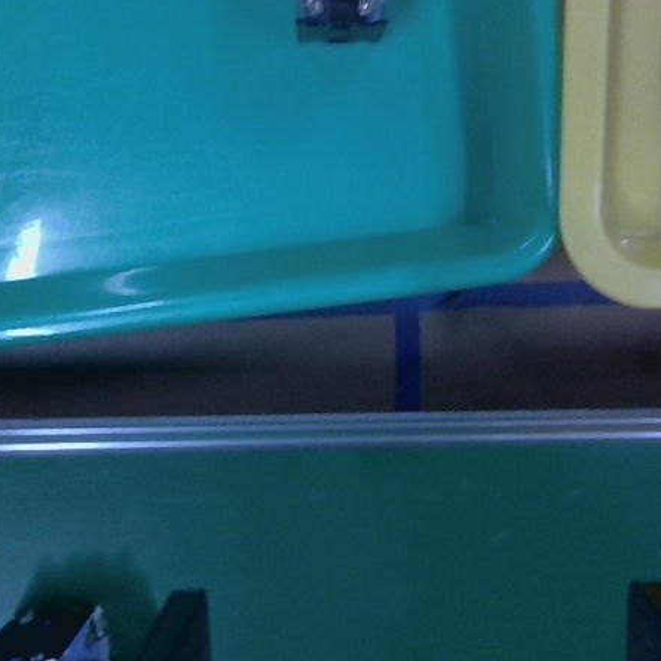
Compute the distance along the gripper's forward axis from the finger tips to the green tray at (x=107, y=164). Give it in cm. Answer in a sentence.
The green tray at (x=107, y=164) lies ahead of the gripper tips, along the gripper axis, by 10.7 cm.

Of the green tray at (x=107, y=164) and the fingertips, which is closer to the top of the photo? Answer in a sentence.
The green tray at (x=107, y=164) is closer to the top edge than the fingertips.

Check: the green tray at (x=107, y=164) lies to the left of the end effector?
yes

